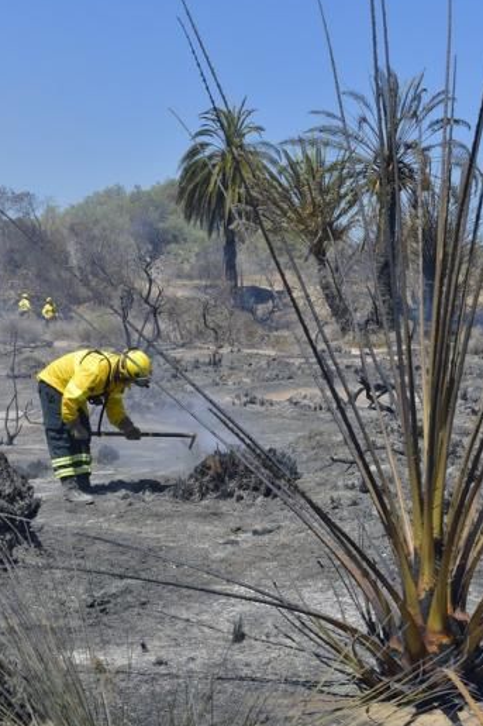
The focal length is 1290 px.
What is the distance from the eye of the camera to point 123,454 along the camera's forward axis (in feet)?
49.0

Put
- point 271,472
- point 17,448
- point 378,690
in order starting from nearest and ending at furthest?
point 378,690 < point 271,472 < point 17,448

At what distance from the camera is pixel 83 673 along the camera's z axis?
4953mm

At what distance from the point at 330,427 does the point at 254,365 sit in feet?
46.1

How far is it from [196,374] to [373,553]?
2044cm

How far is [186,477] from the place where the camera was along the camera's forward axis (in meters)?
11.8

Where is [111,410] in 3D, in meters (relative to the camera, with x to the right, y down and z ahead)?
(-1.19, 0.44, 11.74)

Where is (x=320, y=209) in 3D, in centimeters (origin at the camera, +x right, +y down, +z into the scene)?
(35, -68, 570)

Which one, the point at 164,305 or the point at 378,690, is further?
the point at 164,305

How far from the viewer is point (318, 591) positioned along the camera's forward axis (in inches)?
284

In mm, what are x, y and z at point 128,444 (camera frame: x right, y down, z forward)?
(-1389, 1007, 15832)

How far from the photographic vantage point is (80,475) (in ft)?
37.5

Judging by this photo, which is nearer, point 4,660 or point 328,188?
point 4,660

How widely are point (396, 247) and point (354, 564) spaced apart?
1238mm

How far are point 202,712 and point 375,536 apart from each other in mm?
4245

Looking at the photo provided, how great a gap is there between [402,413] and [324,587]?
2757 mm

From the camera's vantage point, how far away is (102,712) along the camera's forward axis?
3873mm

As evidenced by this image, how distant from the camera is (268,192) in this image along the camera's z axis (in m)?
5.14

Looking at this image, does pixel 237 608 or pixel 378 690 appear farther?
pixel 237 608

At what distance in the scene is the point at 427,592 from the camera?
4768 millimetres

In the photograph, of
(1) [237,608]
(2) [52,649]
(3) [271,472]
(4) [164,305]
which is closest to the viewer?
(2) [52,649]

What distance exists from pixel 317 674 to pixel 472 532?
100cm

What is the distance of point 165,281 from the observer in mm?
48600
